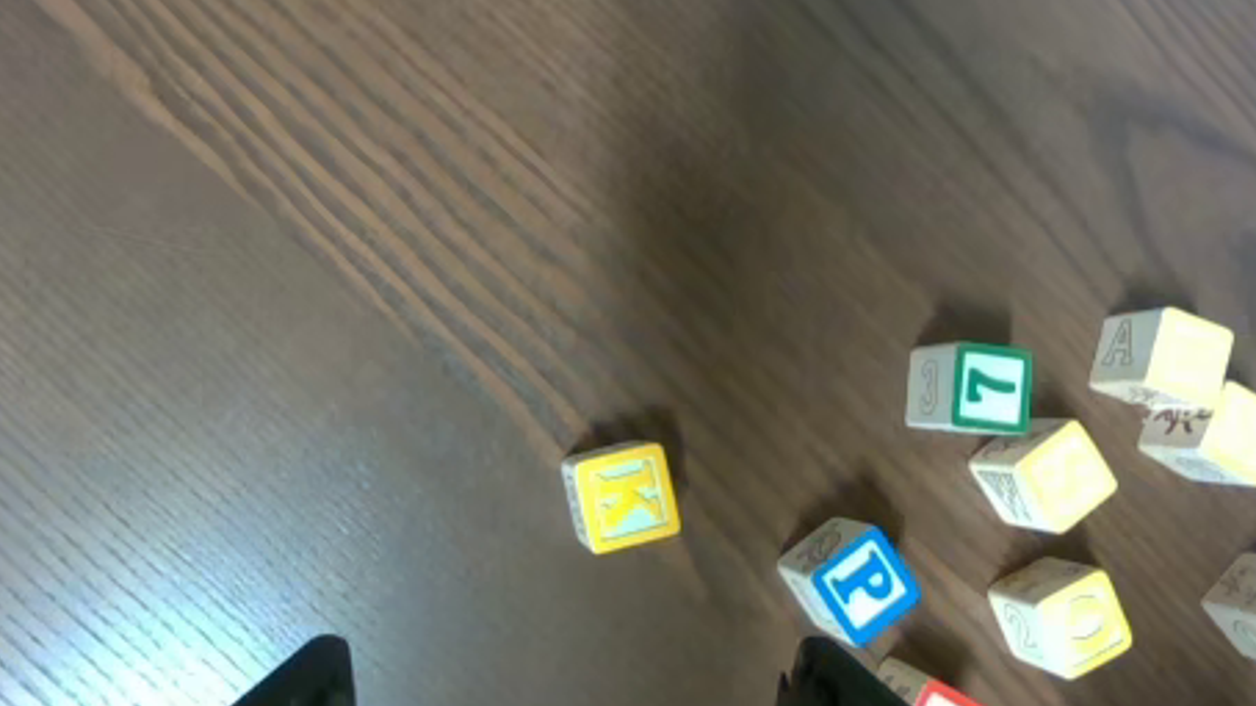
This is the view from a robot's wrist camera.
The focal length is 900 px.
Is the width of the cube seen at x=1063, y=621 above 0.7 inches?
Yes.
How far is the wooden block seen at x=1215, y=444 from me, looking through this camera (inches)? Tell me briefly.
Looks like 12.7 inches.
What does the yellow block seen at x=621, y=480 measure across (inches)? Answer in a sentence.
I'd say 1.3 inches.
